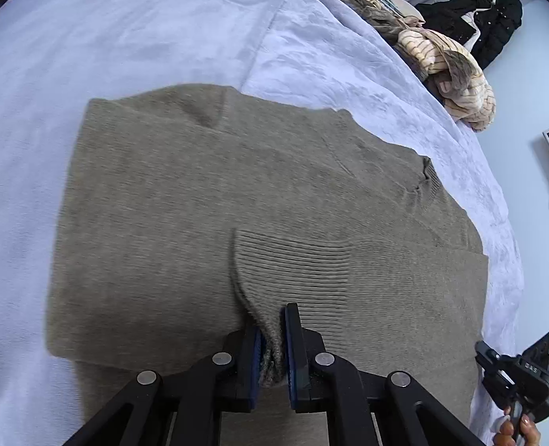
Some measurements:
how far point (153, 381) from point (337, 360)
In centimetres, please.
6.3

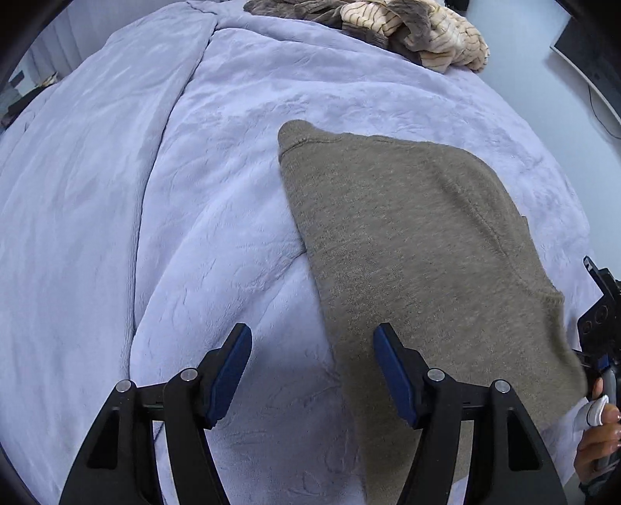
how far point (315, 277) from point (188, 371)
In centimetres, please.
9.8

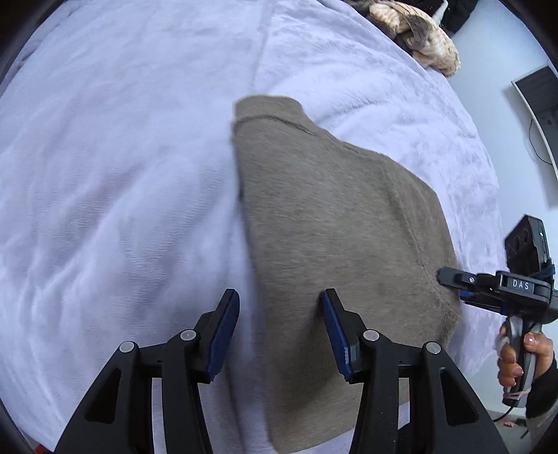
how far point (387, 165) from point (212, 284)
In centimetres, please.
19.5

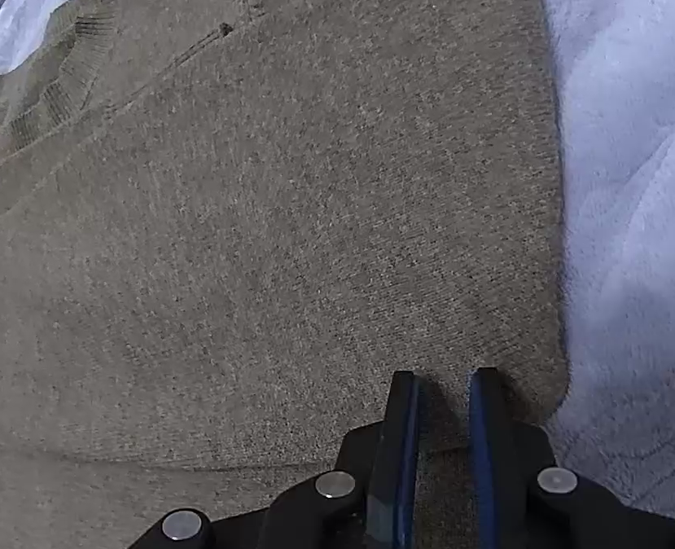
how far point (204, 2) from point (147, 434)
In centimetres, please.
15.4

